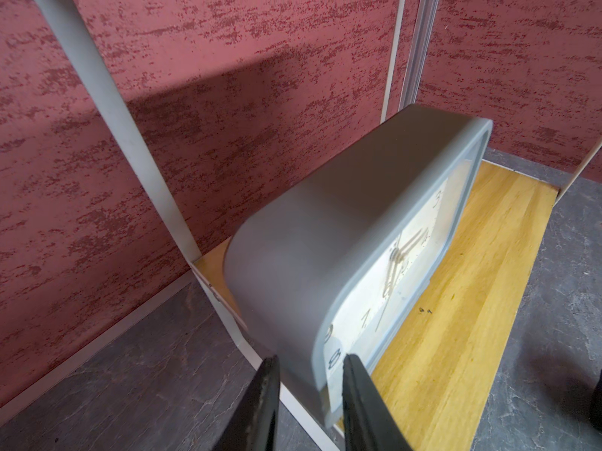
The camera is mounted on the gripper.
How far into the scene is the spot at (354, 399), counting from the camera, in centimetres?
Answer:
7.3 cm
Could you estimate how far the spot at (31, 50) is from the camera, in centimetres?
Answer:
20.4 cm
How far away does the spot at (427, 319) sit from the point where this was shot, in centimetres?
Answer:
16.6 cm
I'd like the distance from the camera to the spot at (297, 95). In centimetres, please.
Answer:
43.1 cm
how far away is the spot at (319, 55) from the camera in this shot
In centimetres, please.
Answer:
42.6 cm
Depth reading at the spot at (305, 76), in centimetres?
Answer:
42.5 cm
